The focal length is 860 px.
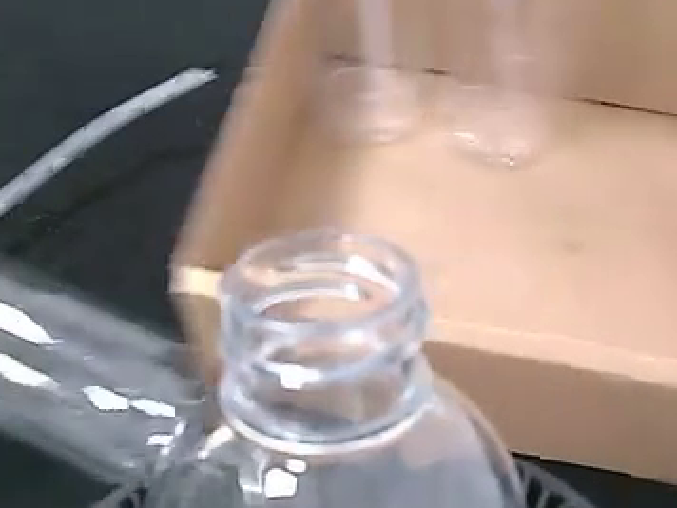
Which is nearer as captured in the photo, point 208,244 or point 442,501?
point 442,501

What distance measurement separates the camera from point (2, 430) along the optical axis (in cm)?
23.0

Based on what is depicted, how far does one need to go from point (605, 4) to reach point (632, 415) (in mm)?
146

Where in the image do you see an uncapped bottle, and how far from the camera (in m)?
(326,440), 0.092 m

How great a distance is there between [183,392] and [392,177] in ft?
0.330

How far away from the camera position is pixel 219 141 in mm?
280

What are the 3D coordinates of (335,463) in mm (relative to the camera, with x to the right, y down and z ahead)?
(0, 23, 92)

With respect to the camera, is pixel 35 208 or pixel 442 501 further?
pixel 35 208

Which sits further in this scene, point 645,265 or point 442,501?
point 645,265

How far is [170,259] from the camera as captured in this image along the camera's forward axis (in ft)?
0.842

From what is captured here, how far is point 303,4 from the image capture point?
28.7 cm

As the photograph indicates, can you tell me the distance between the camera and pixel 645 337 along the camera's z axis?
24.8 cm

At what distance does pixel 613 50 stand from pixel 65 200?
0.184 m

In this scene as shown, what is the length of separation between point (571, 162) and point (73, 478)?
0.182m

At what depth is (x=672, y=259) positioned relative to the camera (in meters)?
0.264

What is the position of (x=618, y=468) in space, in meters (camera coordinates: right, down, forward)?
(0.075, 0.058, 0.226)

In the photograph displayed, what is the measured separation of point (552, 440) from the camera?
0.220m

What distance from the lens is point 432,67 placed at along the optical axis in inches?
12.37
